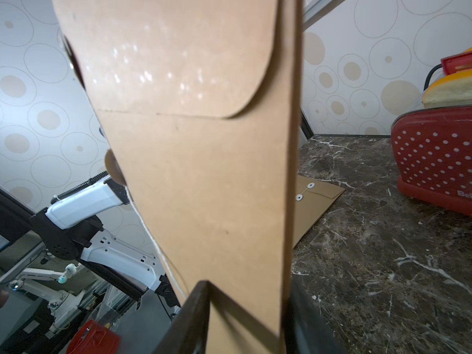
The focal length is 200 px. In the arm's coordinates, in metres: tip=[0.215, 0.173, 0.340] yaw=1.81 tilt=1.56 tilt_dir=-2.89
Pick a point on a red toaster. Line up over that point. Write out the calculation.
Red toaster: pixel (461, 145)
Going straight down, the gripper lands at: (248, 288)
Gap right in the picture ≈ 0.259 m
Gap up in the picture ≈ 0.223 m
Picture right, in the arm's axes = (cos(yaw), sin(yaw)) = (cos(1.81), sin(1.81)) = (-0.237, 0.972)
Picture up, in the arm's axes = (-sin(yaw), cos(yaw)) = (-0.972, -0.237)
Move = gap right × picture right + gap up × picture up = 0.259 × (-0.237, 0.972) + 0.223 × (-0.972, -0.237) = (-0.278, 0.199) m
New position = tip + move = (0.215, 0.173) + (-0.278, 0.199) = (-0.063, 0.372) m
Length of the move = √((-0.278)² + 0.199²) = 0.342 m
Lined up before moving (within 0.02 m)? 0.342 ≥ 0.02, so no
